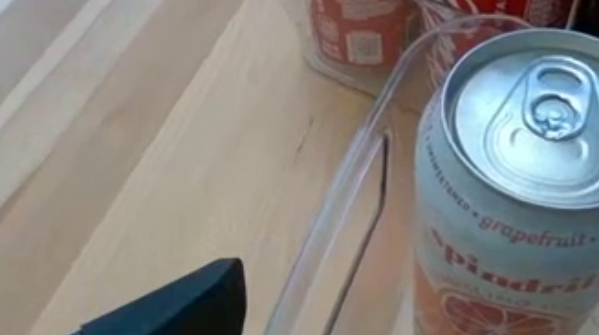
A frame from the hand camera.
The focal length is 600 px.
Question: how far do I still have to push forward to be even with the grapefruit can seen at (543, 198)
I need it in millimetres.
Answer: 25

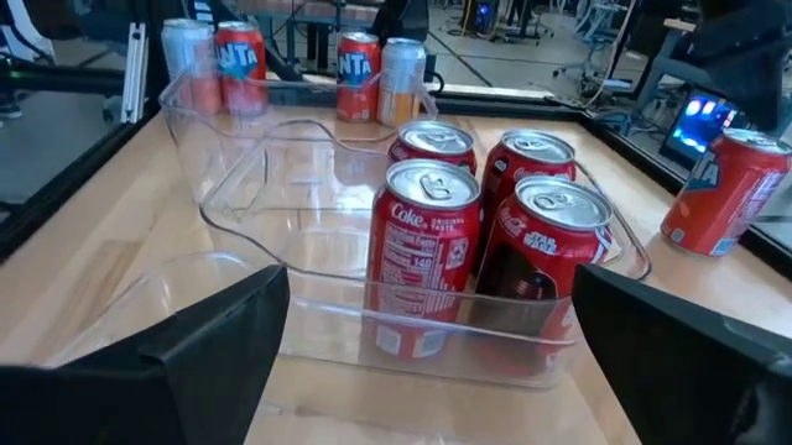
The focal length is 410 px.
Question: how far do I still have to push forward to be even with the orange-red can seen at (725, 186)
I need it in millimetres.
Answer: 282

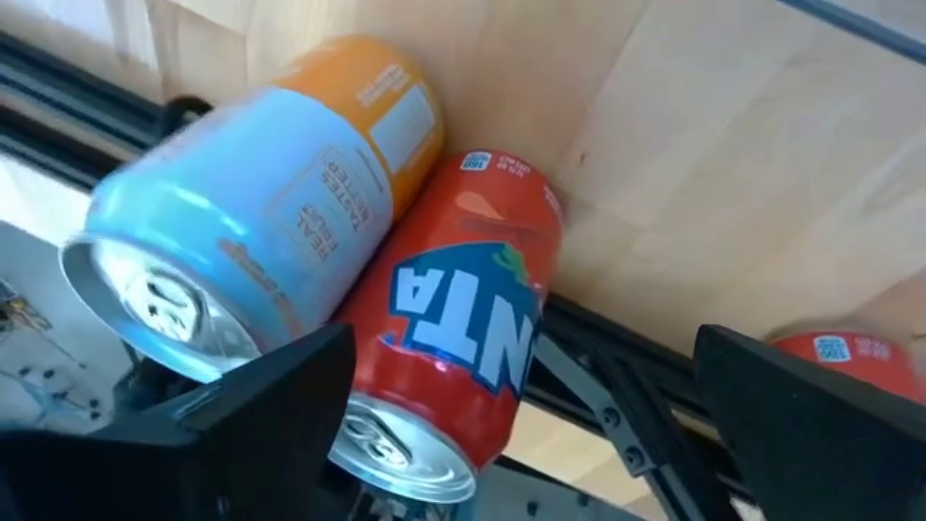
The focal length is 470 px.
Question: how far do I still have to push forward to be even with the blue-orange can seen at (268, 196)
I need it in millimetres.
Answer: 19

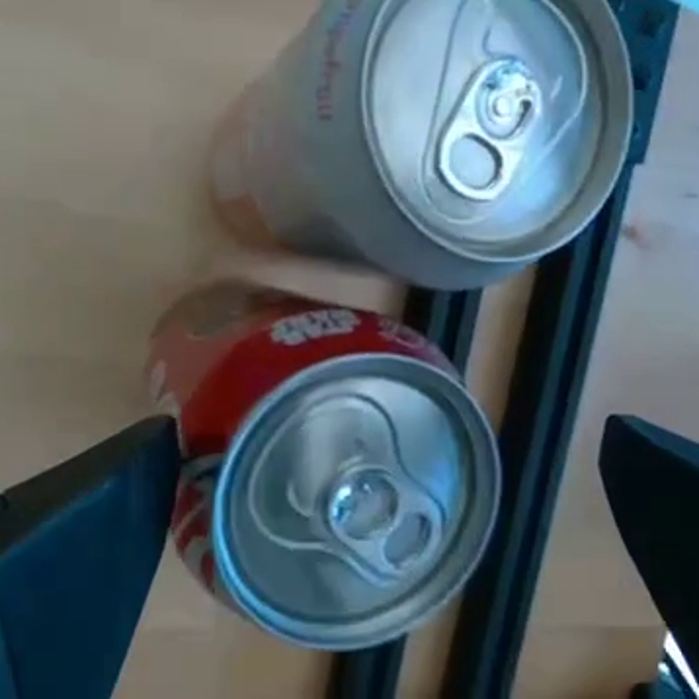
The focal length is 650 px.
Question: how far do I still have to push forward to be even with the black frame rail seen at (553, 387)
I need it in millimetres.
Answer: 143

